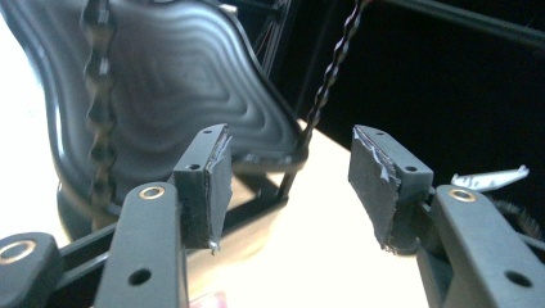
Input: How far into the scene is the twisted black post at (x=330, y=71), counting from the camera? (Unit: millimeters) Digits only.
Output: 329
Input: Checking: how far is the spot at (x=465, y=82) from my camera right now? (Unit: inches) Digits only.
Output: 42.1
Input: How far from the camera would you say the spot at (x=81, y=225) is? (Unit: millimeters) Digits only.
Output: 286
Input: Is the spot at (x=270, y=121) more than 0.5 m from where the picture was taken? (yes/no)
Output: No.
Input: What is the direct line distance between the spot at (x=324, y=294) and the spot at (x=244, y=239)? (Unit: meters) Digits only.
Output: 0.113
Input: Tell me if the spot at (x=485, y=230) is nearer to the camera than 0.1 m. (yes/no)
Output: Yes.
